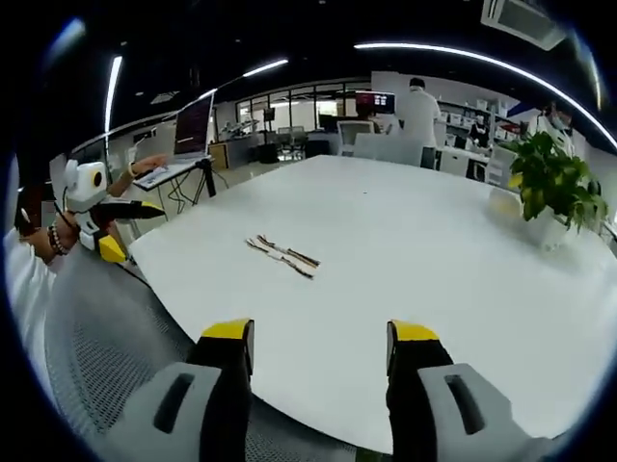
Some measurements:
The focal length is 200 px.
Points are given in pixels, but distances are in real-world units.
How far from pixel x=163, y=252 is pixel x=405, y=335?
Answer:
Looks like 0.51 metres.
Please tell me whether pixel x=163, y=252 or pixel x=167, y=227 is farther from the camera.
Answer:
It's pixel x=167, y=227.
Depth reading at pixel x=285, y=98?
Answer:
Estimated at 4.87 metres.
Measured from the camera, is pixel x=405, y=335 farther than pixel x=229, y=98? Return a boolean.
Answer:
False
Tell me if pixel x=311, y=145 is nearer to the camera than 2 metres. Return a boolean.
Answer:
False
